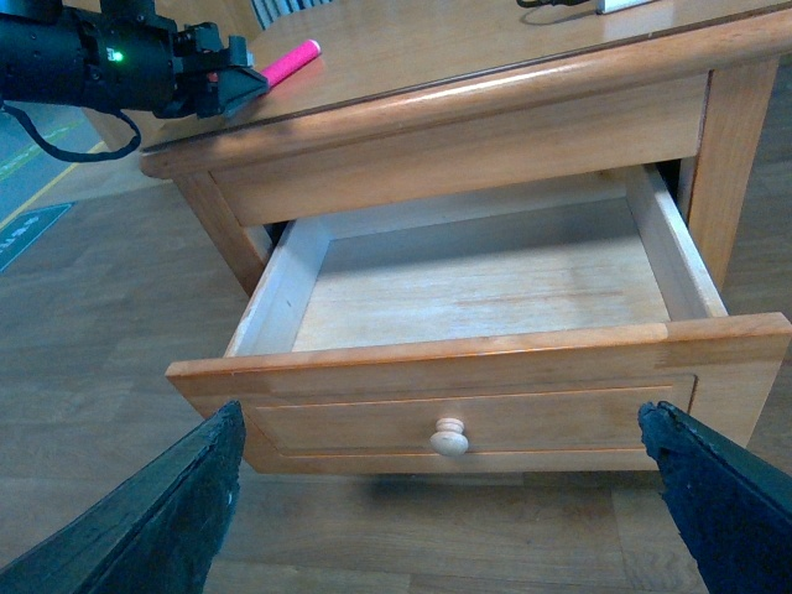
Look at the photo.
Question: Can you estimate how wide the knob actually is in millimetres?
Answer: 23

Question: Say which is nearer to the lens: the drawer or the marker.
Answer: drawer

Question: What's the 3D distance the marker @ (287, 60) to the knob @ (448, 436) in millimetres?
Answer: 358

